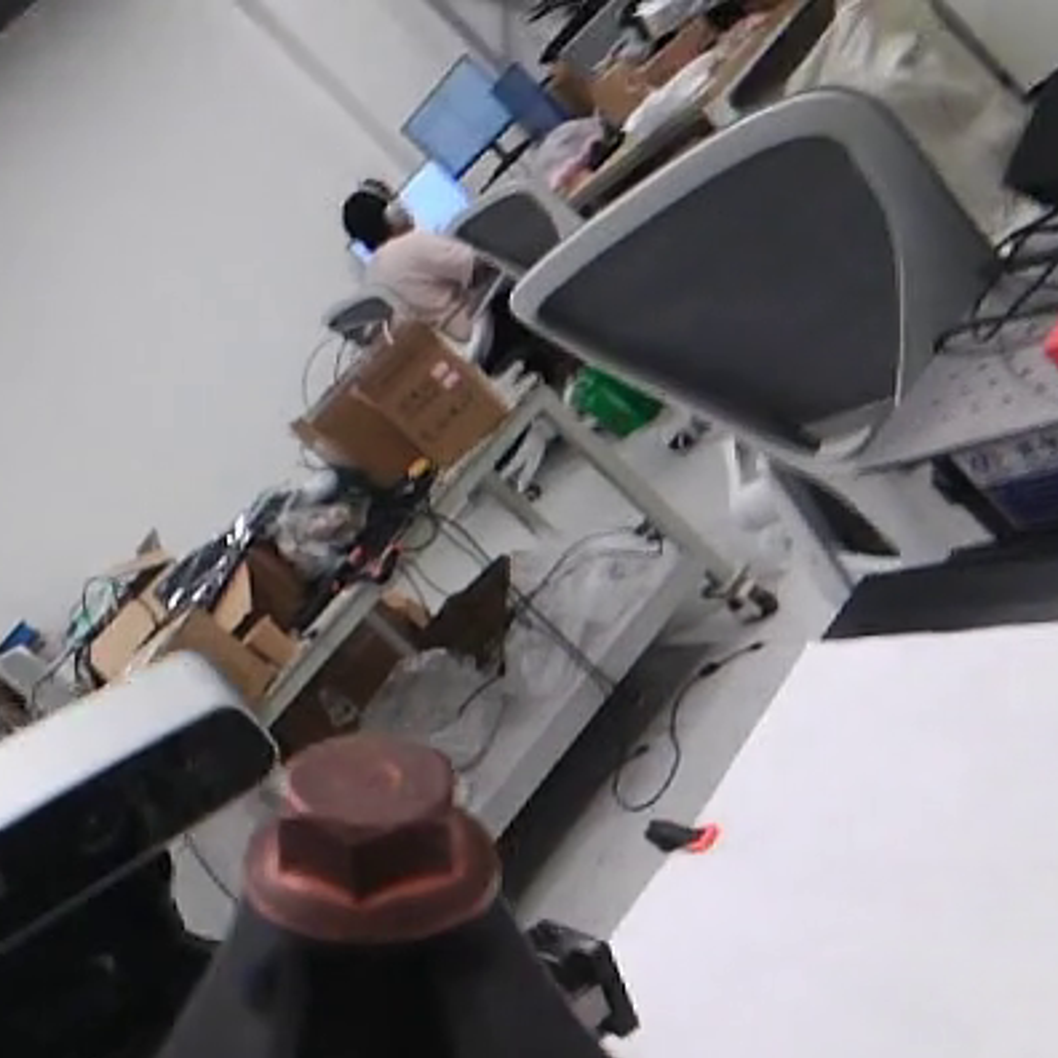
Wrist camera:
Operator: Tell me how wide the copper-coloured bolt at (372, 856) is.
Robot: around 0.7 inches
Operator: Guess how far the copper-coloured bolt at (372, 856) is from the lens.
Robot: around 3.8 inches
